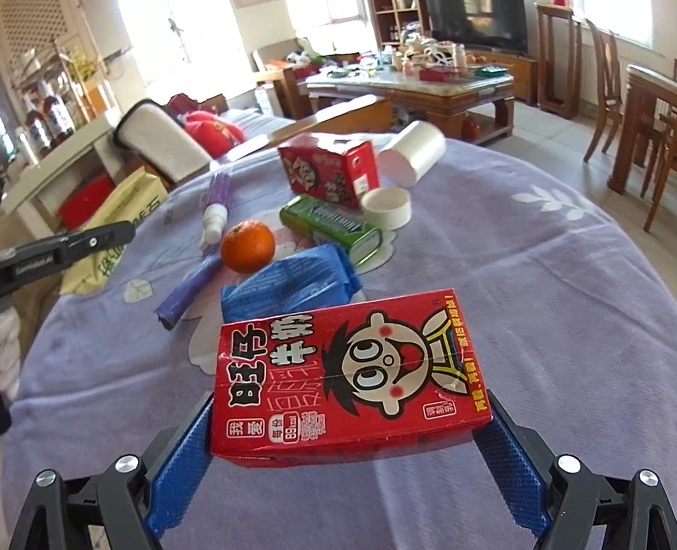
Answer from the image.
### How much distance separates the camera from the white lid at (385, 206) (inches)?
about 8.9 in

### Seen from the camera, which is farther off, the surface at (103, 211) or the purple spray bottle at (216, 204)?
the purple spray bottle at (216, 204)

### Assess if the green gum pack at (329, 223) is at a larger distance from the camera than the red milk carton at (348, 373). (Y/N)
Y

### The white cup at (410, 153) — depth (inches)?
about 9.6 in

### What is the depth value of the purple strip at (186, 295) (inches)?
about 8.3 in

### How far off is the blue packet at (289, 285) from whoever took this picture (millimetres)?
about 181 mm

